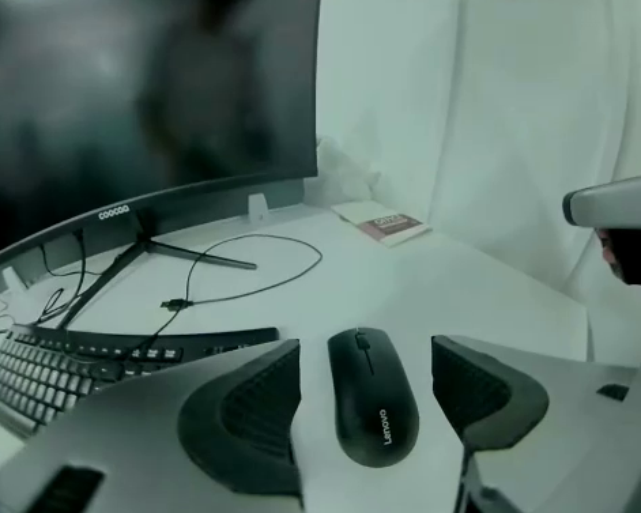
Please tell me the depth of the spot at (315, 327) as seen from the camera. About 21.4 cm.
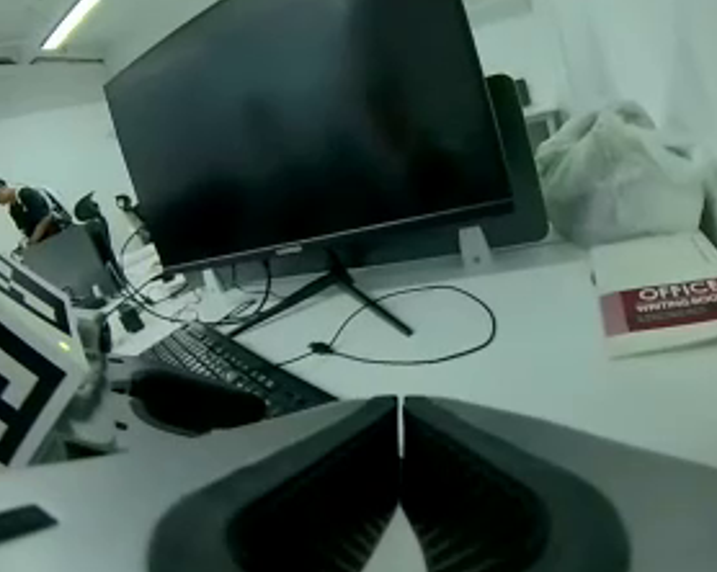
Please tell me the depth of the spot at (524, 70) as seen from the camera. About 245.3 cm.
